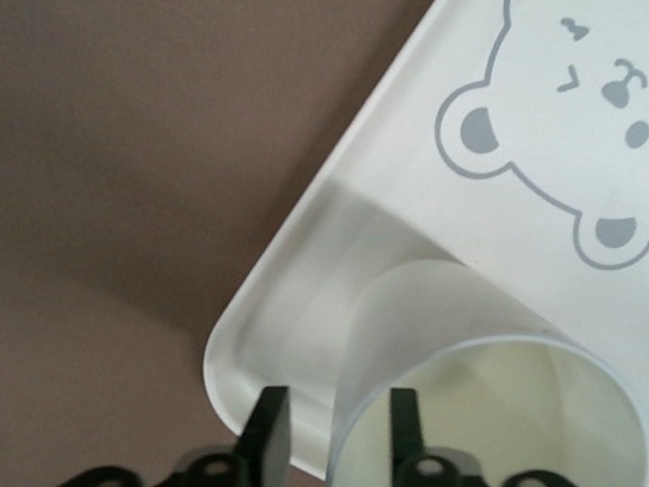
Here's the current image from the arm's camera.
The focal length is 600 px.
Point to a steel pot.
No steel pot visible.

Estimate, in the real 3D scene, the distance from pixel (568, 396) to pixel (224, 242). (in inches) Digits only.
4.7

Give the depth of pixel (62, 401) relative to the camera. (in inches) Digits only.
8.7

